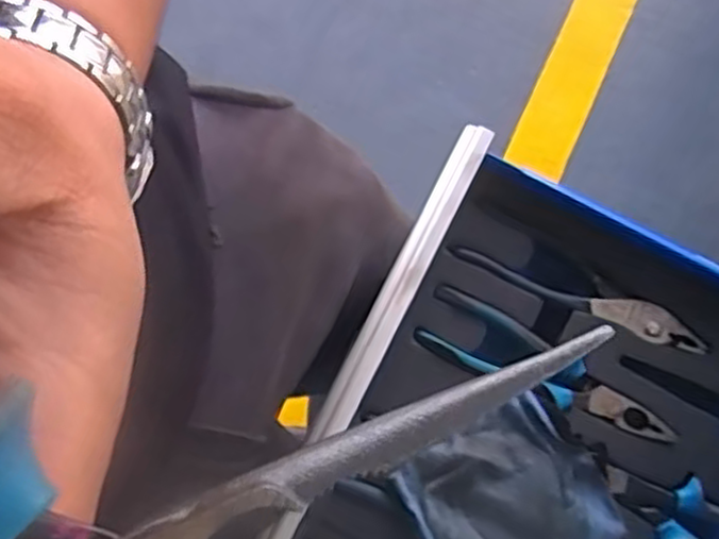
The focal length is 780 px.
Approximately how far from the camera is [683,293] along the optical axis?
0.591m

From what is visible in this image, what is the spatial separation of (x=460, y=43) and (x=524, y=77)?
139 mm

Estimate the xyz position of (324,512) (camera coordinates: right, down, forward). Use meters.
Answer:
(-0.024, 0.170, 0.541)

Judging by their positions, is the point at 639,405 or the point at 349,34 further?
the point at 349,34

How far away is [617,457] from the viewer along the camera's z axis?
563 mm

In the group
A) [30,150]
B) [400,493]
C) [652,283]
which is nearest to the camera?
[30,150]

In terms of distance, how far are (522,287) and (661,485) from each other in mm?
172

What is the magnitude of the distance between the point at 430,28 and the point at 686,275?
3.031ft

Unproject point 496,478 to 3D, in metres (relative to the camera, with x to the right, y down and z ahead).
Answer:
(0.096, 0.147, 0.548)

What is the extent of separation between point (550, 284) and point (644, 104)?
98.8cm

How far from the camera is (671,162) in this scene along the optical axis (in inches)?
56.32

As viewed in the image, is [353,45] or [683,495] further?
[353,45]

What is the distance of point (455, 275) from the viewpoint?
0.583m

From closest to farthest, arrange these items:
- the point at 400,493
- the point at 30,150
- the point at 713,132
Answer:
the point at 30,150
the point at 400,493
the point at 713,132

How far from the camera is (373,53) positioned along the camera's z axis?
1.418m

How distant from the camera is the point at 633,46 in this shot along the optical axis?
4.794 feet

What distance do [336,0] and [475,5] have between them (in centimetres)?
26.0

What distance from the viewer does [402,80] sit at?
141.5 cm

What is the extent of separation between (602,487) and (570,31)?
1097 millimetres

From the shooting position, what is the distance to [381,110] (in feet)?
4.705

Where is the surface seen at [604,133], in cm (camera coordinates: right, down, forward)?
(45.5, -25.3, 145.0)

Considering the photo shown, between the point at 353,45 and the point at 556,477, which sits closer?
the point at 556,477

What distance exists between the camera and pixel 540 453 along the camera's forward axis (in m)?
0.551
